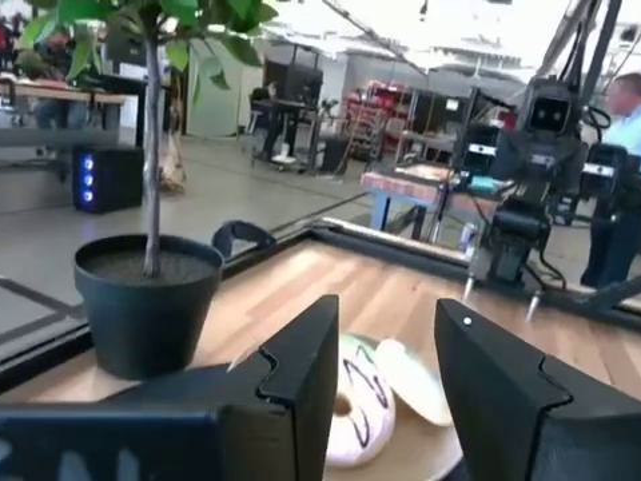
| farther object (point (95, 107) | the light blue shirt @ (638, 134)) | Point (95, 107) |
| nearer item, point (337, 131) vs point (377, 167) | Point (377, 167) |
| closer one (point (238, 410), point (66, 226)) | Point (238, 410) |
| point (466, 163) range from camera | 0.5 meters |
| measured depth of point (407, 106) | 4.7 meters |
